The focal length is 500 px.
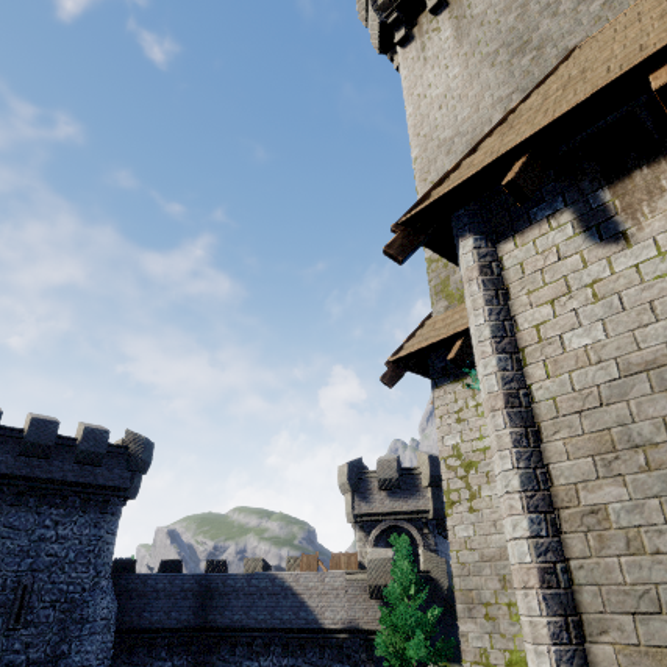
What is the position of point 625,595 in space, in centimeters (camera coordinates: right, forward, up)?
(217, 388, -194)

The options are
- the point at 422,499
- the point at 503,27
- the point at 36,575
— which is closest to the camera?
the point at 503,27

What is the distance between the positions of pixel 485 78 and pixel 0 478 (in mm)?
25604

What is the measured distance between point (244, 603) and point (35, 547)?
11.0 meters

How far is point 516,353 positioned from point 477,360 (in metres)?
0.43

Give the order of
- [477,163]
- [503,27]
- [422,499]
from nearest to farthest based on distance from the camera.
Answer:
[477,163] < [503,27] < [422,499]

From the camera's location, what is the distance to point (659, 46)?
424cm

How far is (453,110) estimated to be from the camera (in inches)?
457

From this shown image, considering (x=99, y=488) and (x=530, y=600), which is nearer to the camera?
(x=530, y=600)

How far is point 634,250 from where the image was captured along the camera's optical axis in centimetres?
451

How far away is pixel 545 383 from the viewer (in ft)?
15.8

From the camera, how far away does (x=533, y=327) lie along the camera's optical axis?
16.6ft

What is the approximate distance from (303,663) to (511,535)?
86.5 ft

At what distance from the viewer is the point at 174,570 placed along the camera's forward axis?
32.2 m

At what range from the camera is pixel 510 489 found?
4.58 meters

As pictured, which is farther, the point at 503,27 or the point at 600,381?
the point at 503,27

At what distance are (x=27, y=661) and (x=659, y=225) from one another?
28.2 meters

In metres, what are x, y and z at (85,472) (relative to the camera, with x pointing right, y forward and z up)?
(-12.67, 25.52, -7.00)

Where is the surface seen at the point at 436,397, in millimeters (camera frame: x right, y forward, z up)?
(1942, 9587, -1181)

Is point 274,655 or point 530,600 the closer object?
point 530,600

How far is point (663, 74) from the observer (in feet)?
13.5

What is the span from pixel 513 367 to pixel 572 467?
105 cm

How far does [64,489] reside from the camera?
81.1 feet
